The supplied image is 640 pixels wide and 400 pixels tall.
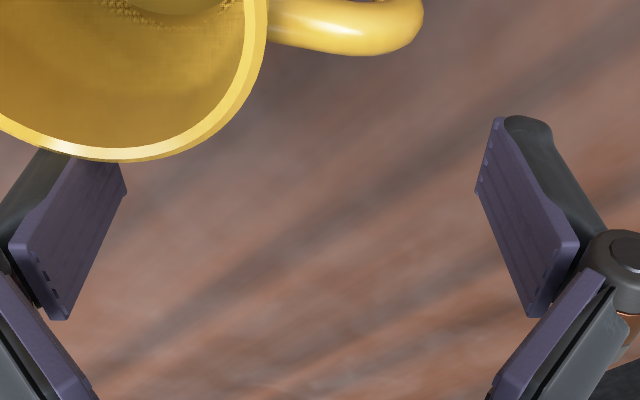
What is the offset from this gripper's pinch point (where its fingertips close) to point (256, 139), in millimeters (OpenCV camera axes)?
(-20, -12, 67)

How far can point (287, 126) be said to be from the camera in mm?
199

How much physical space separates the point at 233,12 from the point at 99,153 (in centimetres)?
5.8

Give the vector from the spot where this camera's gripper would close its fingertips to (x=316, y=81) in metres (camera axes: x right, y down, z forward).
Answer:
(0.004, -0.031, 0.050)

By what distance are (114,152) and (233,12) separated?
0.185ft

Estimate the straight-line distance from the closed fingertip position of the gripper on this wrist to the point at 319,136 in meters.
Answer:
0.068

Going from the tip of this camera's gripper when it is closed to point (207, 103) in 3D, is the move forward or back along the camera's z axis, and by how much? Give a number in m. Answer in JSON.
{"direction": "back", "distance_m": 0.023}

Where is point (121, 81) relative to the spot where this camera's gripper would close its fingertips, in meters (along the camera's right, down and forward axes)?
(-0.046, -0.018, -0.004)

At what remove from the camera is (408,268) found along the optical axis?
0.838ft

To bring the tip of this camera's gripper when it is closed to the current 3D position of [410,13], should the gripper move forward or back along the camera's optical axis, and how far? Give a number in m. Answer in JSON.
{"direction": "back", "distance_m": 0.025}

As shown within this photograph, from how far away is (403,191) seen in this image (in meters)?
0.221

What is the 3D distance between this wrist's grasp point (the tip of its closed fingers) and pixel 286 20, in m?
0.041

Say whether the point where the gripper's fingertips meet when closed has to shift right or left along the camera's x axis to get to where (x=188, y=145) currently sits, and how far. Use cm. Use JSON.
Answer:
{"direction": "left", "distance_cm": 2.4}

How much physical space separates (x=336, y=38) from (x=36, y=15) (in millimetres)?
79

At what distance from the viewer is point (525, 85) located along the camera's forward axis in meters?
0.188

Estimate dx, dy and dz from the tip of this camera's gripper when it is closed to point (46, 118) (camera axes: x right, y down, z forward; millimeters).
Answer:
(-55, -6, -22)

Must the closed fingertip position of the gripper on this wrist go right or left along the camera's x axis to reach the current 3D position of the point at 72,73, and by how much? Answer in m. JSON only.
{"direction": "left", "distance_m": 0.056}

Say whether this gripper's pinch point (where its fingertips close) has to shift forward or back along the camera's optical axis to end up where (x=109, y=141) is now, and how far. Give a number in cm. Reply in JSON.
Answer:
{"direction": "back", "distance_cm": 2.1}

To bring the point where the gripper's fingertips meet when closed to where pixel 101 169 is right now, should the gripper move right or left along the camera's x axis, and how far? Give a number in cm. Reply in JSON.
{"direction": "left", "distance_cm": 4.8}

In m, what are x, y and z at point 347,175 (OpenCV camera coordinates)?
(0.012, -0.010, 0.215)
